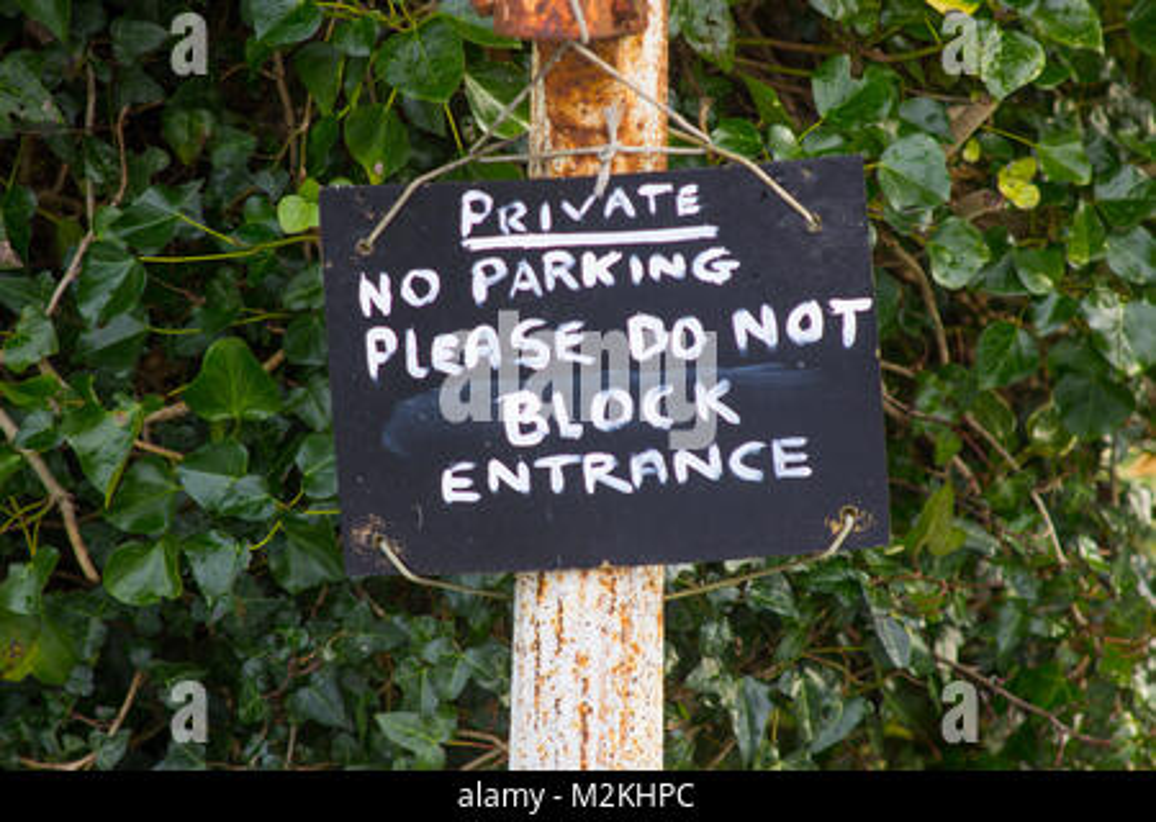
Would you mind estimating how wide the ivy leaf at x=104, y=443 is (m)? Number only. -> 0.05
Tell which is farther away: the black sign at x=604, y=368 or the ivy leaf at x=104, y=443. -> ivy leaf
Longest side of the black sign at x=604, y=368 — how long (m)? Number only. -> 0.33
